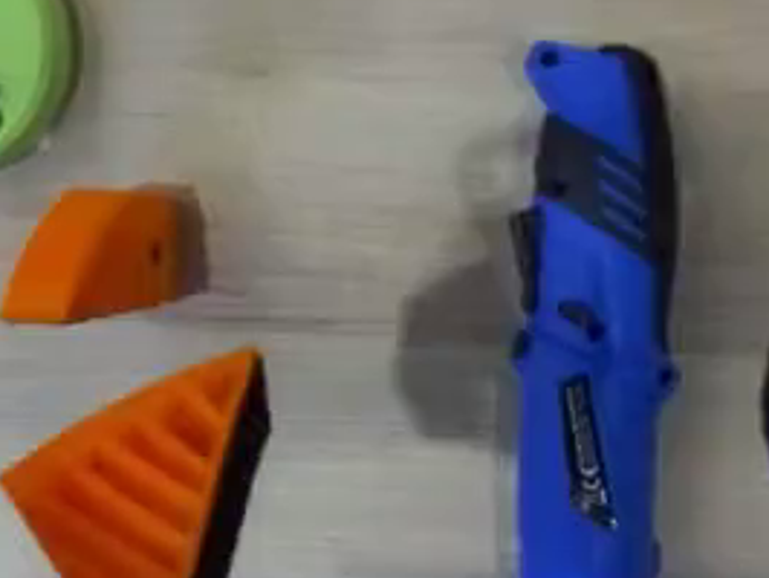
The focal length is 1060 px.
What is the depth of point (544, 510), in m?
0.345
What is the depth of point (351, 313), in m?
0.380
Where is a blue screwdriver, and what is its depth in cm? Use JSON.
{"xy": [599, 221], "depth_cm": 33.7}
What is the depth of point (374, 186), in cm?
37.5
